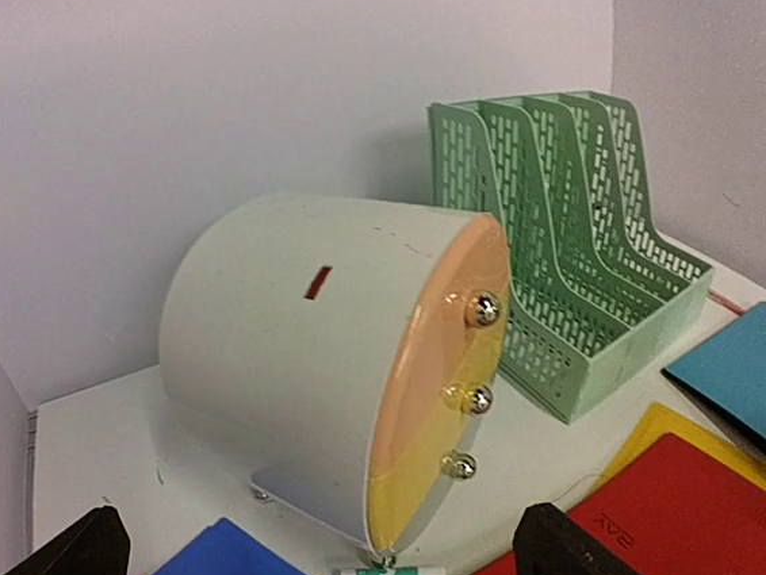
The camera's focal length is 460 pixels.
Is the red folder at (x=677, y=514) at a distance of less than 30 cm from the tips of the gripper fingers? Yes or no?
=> no
